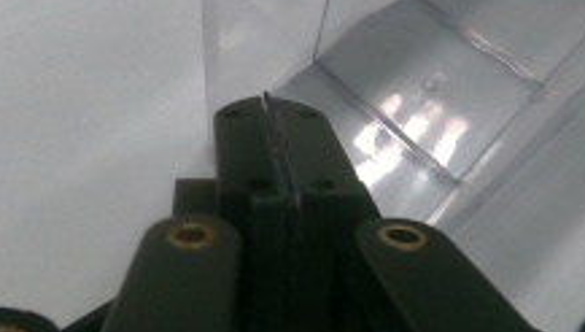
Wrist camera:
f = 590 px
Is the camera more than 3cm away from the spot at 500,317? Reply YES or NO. YES
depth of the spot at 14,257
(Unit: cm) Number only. 13.0
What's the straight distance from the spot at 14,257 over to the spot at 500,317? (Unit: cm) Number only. 10.8
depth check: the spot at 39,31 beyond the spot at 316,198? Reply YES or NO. YES
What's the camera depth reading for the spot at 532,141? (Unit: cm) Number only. 16.2
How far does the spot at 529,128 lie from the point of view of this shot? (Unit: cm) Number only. 16.4
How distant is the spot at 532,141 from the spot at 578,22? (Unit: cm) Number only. 4.7
